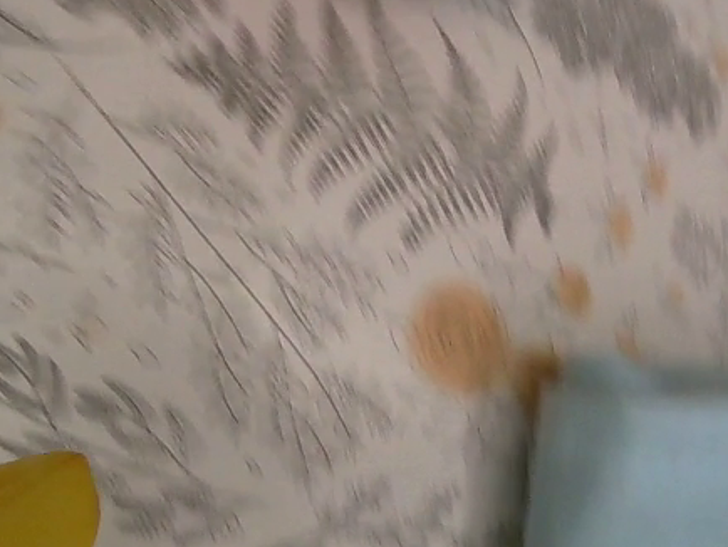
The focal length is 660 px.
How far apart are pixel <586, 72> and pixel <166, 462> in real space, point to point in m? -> 0.237 m
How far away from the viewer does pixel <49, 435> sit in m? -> 0.185 m
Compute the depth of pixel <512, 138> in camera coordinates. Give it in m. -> 0.267 m
